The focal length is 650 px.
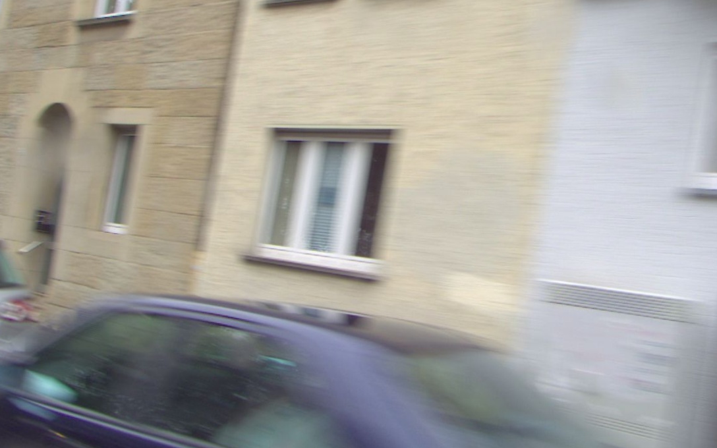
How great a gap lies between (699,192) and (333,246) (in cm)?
406

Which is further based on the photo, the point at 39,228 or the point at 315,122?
the point at 39,228

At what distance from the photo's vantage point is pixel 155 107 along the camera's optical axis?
9785 mm

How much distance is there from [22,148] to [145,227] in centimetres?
364

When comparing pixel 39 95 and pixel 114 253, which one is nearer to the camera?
pixel 114 253

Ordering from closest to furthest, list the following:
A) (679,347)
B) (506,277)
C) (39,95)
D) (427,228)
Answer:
(679,347) → (506,277) → (427,228) → (39,95)

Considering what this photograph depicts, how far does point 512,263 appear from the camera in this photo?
641 cm

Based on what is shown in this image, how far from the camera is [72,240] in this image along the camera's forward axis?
1044 cm

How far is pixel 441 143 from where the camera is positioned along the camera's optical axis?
23.2 ft

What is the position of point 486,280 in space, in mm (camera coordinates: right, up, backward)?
(1290, -559, -6507)

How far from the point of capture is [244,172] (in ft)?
28.3

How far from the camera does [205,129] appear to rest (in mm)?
9104

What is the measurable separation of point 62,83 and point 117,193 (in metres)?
2.20

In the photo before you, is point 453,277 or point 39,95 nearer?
point 453,277

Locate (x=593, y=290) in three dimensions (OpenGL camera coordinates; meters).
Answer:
(1.98, -0.54, -5.37)

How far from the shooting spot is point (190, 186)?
9.11 m

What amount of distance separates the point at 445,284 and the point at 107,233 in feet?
19.8

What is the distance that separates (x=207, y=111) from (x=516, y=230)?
15.6ft

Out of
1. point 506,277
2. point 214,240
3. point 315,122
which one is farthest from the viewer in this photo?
point 214,240

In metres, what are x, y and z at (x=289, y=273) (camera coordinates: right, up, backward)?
(-0.83, -0.59, -7.91)

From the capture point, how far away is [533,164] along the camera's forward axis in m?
6.44

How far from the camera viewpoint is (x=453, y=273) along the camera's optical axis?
671cm

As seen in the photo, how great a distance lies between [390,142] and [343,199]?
874mm
